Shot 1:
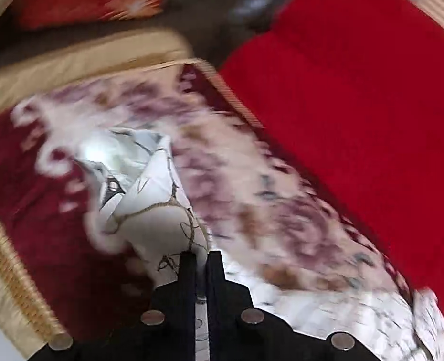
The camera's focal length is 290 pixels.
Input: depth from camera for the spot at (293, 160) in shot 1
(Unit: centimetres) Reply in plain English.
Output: In camera coordinates, the spot at (293, 160) in shot 1 has a depth of 53.9 cm.
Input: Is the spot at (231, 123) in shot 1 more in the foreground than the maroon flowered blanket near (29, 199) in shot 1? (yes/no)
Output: no
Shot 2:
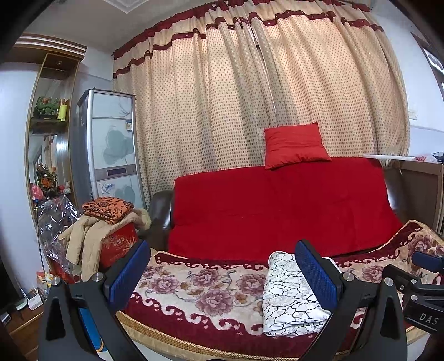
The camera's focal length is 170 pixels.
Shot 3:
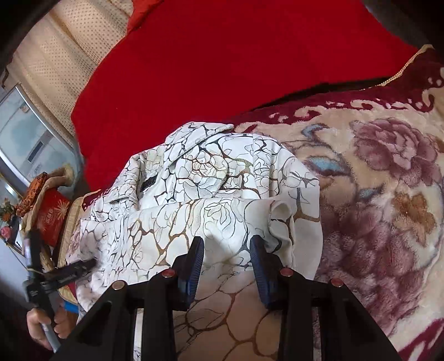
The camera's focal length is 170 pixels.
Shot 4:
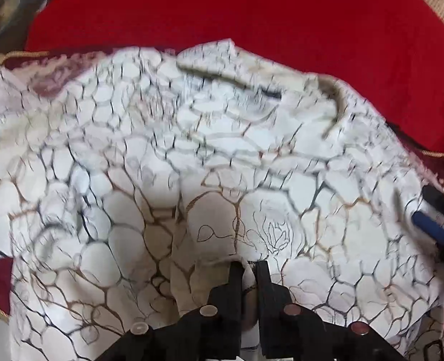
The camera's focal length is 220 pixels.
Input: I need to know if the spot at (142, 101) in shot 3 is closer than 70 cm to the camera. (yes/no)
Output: yes
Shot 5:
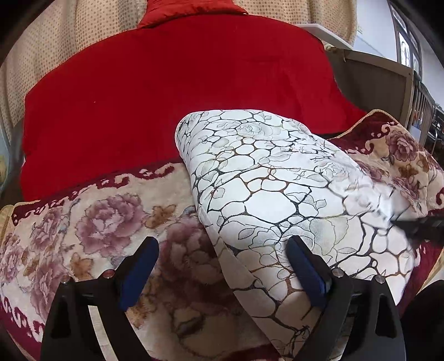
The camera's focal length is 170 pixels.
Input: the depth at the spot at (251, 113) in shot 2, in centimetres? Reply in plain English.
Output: The picture puts the spot at (251, 113) in shot 2 at a depth of 108.8 cm.
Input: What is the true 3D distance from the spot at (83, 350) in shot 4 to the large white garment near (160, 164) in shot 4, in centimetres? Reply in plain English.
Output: The real-world distance between the spot at (83, 350) in shot 4 and the large white garment near (160, 164) in shot 4 is approximately 15.0 cm.
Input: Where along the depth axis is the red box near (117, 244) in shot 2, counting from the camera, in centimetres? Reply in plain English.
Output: The camera sees the red box near (117, 244) in shot 2 at a depth of 73.8 cm.
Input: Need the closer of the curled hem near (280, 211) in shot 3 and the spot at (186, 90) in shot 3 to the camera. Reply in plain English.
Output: Between the curled hem near (280, 211) in shot 3 and the spot at (186, 90) in shot 3, the lens is nearest to the curled hem near (280, 211) in shot 3.
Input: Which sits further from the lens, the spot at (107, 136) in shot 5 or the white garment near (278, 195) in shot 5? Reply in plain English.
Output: Seen from the camera, of the white garment near (278, 195) in shot 5 and the spot at (107, 136) in shot 5 the further one is the spot at (107, 136) in shot 5.
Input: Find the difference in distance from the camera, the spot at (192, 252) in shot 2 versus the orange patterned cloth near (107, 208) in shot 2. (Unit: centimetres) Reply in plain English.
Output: Taking the orange patterned cloth near (107, 208) in shot 2 as the reference, the spot at (192, 252) in shot 2 is farther away by 14.7 cm.
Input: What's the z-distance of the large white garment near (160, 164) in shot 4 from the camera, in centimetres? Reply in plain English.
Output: The large white garment near (160, 164) in shot 4 lies at roughly 18.1 cm from the camera.
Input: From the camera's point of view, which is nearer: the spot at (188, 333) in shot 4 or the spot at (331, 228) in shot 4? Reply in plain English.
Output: Of the spot at (188, 333) in shot 4 and the spot at (331, 228) in shot 4, the shallower in depth is the spot at (188, 333) in shot 4.
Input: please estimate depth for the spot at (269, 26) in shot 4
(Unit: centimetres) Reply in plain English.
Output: Seen from the camera, the spot at (269, 26) in shot 4 lies at a depth of 37.1 cm.
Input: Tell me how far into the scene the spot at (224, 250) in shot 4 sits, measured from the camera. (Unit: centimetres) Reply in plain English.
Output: In camera coordinates, the spot at (224, 250) in shot 4 has a depth of 11.8 cm.
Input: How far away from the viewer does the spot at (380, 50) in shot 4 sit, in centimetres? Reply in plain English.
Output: From the lens, the spot at (380, 50) in shot 4 is about 36.1 cm away.
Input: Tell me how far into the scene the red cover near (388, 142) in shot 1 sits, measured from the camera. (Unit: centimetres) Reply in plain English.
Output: The depth at the red cover near (388, 142) in shot 1 is 52.8 cm.
